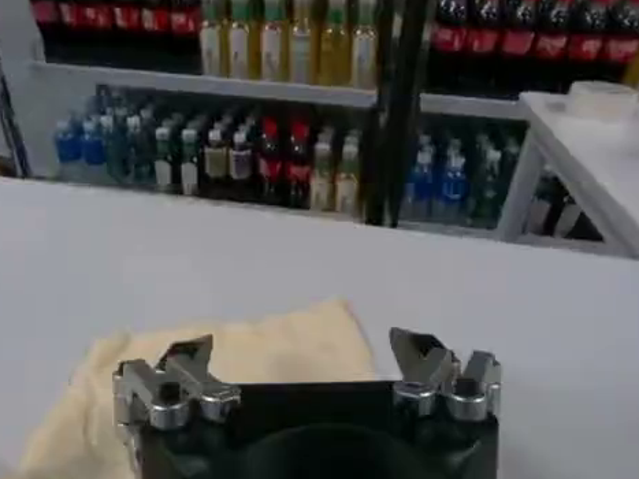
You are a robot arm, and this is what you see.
Which object, the sleeve at <260, 346> or the surface at <439, 231>, has more distance to the camera? the surface at <439, 231>
distance camera the surface at <245, 119>
A rough figure will do. 127 cm
At what distance from the camera does the surface at <331, 257> appear? A rough figure will do. 36 cm
